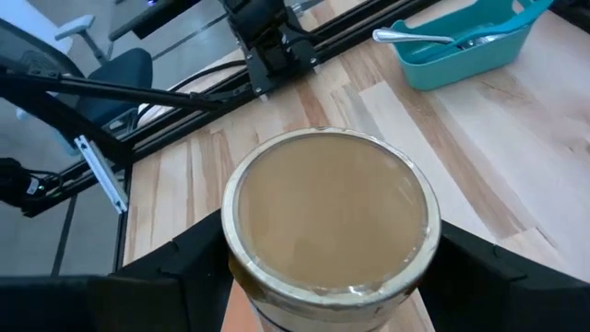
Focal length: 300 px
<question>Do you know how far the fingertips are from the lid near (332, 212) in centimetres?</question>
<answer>2.5 cm, roughly.</answer>
